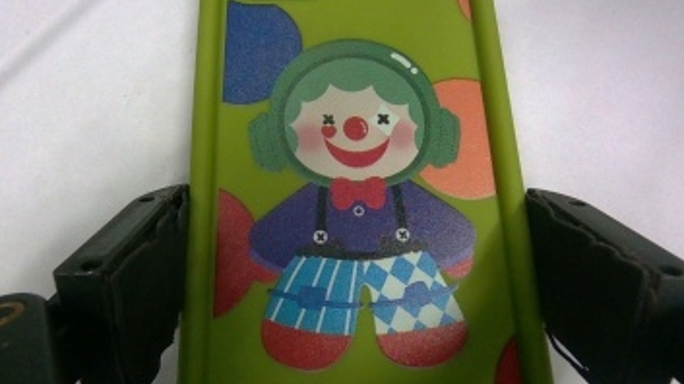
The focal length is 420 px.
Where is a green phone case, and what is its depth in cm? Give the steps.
Location: (363, 320)
Edge pixels: (190, 197), (522, 197)
Span in pixels = 522 - 190 = 332 px
Actual span ≈ 6.9 cm
Distance from the camera = focal length * actual span / span in pixels = 420 * 6.9 / 332 = 8.7 cm
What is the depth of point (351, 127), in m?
0.09
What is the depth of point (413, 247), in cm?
8.4
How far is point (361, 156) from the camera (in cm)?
9.0
